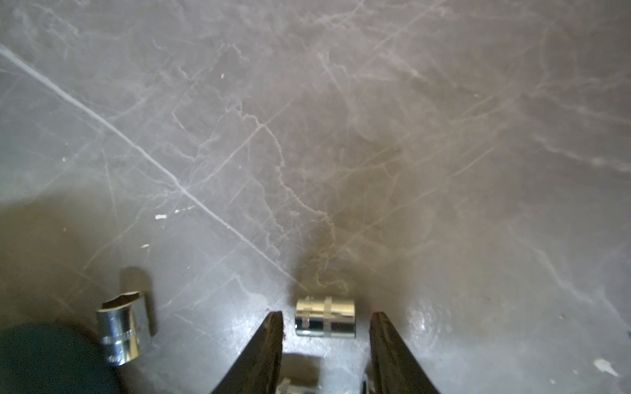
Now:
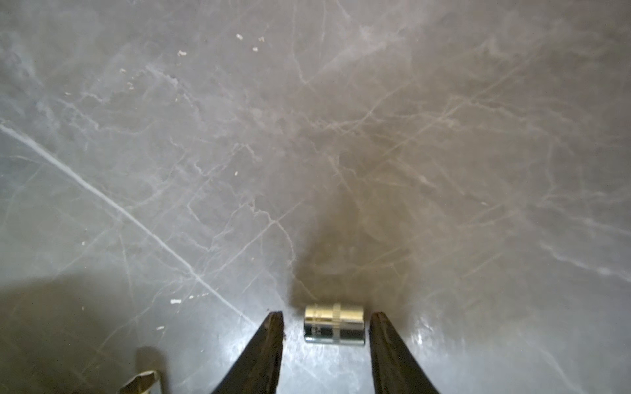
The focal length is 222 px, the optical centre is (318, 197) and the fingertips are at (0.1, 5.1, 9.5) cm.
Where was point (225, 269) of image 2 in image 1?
[212, 179]
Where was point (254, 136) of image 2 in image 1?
[241, 34]
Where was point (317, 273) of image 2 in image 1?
[306, 178]
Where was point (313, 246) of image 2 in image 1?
[302, 149]
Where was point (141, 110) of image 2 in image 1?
[123, 12]
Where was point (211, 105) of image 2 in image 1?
[196, 4]
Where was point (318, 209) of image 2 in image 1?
[307, 110]
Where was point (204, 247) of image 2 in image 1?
[189, 157]
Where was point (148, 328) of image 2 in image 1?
[132, 247]
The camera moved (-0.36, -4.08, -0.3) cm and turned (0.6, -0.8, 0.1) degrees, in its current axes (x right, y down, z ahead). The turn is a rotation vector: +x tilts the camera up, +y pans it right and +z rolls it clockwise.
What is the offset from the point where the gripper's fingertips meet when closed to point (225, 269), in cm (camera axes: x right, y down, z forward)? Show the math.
Same point in image 1: (212, 179)
Lens distortion: small
With the camera's turn undone = (212, 179) rotated by (-0.6, 0.8, -0.1) degrees = (216, 182)
Shift in y = 182 - 269 = -87 px
Pixels from centre = 182 - 197 = -15 px
Depth = (focal length * move down - pixels from centre * move ahead) / shift = (222 * (-4.08) - (-15) * (-0.3)) / (-87) = (-905.76 - 4.5) / (-87) = -910.26 / (-87) = 10.5 cm
Right of the camera ~ -4.4 cm
Down from the camera ~ 3.2 cm
Offset = (right, down, depth) - fingertips = (-4.4, 3.2, 10.5) - (0.1, 5.1, 9.5) = (-4.5, -1.9, 1.0) cm
Would closing now pinch that exact spot? no
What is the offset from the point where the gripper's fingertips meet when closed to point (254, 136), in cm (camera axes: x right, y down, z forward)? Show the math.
Same point in image 1: (241, 34)
Lens distortion: small
With the camera's turn undone = (241, 34) rotated by (-0.6, 0.8, -0.1) degrees = (245, 38)
Shift in y = 38 - 136 = -98 px
Pixels from centre = 38 - 197 = -159 px
Depth = (focal length * move down - pixels from centre * move ahead) / shift = (222 * (-4.08) - (-159) * (-0.3)) / (-98) = (-905.76 - 47.7) / (-98) = -953.46 / (-98) = 9.7 cm
Right of the camera ~ -2.8 cm
Down from the camera ~ -2.5 cm
Offset = (right, down, depth) - fingertips = (-2.8, -2.5, 9.7) - (0.1, 5.1, 9.5) = (-2.9, -7.6, 0.2) cm
Would closing now pinch that exact spot? no
